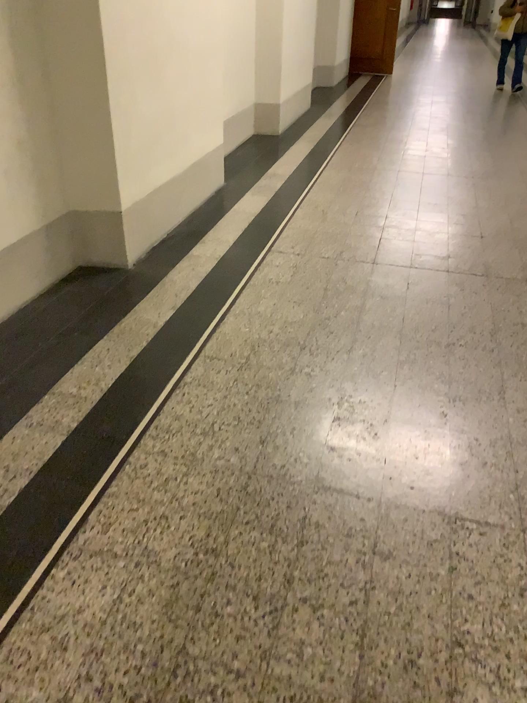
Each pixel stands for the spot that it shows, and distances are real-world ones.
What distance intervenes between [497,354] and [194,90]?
258 centimetres

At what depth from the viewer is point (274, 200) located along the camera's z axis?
13.7 ft

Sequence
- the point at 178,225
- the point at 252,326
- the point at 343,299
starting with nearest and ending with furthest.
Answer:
the point at 252,326 → the point at 343,299 → the point at 178,225

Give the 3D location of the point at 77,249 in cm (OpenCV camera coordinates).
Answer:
(-97, -49, 306)

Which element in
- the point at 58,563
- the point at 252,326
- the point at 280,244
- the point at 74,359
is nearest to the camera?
the point at 58,563

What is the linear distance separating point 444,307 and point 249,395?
1.20 meters

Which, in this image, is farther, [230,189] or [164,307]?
[230,189]

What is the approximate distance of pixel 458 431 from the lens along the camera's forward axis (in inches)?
80.6

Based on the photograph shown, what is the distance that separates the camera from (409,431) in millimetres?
2041

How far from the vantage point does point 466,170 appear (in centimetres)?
498

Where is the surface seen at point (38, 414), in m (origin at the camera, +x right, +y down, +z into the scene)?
(-0.79, 0.25, 2.06)

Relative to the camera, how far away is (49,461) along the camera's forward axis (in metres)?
1.85

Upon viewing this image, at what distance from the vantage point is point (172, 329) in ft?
8.47

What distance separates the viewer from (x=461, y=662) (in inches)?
52.6

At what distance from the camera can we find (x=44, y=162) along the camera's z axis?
2.74 metres

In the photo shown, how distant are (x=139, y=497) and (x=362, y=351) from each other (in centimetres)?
116

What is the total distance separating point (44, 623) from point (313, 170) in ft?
13.7

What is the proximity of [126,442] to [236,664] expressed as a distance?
33.1 inches

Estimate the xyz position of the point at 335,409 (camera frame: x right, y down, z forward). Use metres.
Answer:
(0.26, 0.24, 2.13)

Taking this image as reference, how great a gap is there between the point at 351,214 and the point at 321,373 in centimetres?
198

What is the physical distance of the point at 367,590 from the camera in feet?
4.88

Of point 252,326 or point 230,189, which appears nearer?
point 252,326

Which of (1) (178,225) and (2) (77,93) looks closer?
(2) (77,93)
